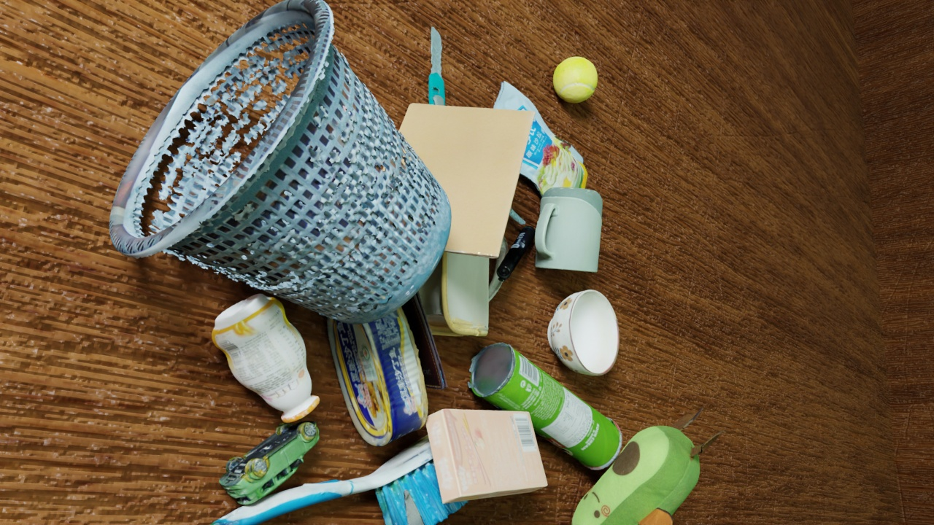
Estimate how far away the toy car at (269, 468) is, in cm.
57.0
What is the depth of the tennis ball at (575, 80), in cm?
98.4
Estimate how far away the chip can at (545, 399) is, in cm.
82.4
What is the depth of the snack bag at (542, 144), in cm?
91.5
